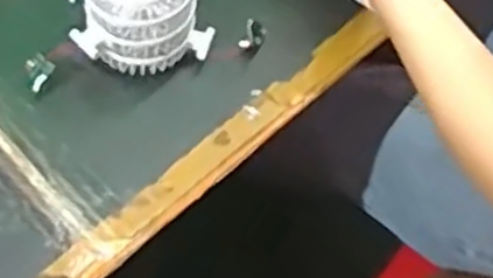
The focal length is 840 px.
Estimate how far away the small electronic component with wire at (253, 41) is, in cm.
73.2
